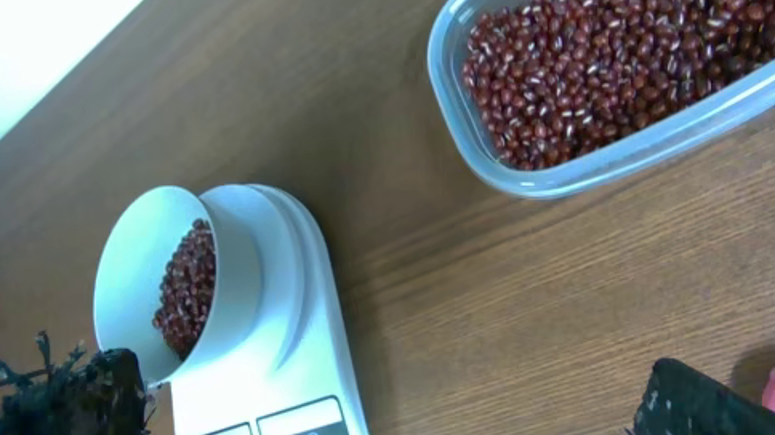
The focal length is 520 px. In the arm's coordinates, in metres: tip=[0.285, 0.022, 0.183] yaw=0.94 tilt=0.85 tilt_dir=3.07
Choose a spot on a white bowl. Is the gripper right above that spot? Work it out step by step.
White bowl: pixel (156, 221)
Where the gripper would land: (603, 350)
Gap right in the image ≈ -0.268 m
Gap up in the image ≈ 0.078 m
Image right, in the arm's axes = (cos(yaw), sin(yaw)) = (cos(0.94), sin(0.94)) = (0.590, 0.808)
Image up, in the arm's axes = (-sin(yaw), cos(yaw)) = (-0.808, 0.590)
Move = gap right · image right + gap up · image up = -0.268 · (0.590, 0.808) + 0.078 · (-0.808, 0.590) = (-0.221, -0.171) m
Target = tip + move = (0.285, 0.022) + (-0.221, -0.171) = (0.064, -0.149) m
Distance to move = √((-0.221)² + (-0.171)²) = 0.279 m
Lined up (within 0.02 m)? 0.279 ≥ 0.02, so no
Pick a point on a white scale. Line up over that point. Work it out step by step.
White scale: pixel (266, 405)
Where the gripper would land: (603, 350)
Gap right in the image ≈ -0.201 m
Gap up in the image ≈ -0.038 m
Image right, in the arm's axes = (cos(yaw), sin(yaw)) = (cos(0.94), sin(0.94)) = (0.590, 0.808)
Image up, in the arm's axes = (-sin(yaw), cos(yaw)) = (-0.808, 0.590)
Move = gap right · image right + gap up · image up = -0.201 · (0.590, 0.808) + (-0.038) · (-0.808, 0.590) = (-0.088, -0.185) m
Target = tip + move = (0.285, 0.022) + (-0.088, -0.185) = (0.197, -0.163) m
Distance to move = √((-0.088)² + (-0.185)²) = 0.205 m
Already lined up (within 0.02 m)? 0.205 ≥ 0.02, so no
